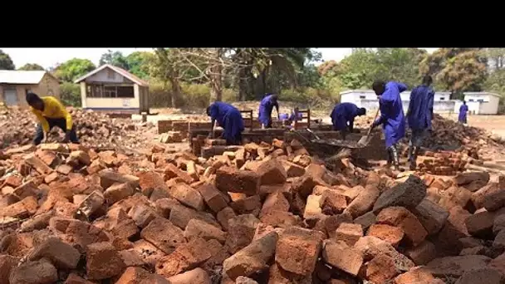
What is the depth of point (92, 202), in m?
3.16
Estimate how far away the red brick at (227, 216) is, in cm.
305.9
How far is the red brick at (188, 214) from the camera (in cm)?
288.9
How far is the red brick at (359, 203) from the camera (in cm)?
291.0
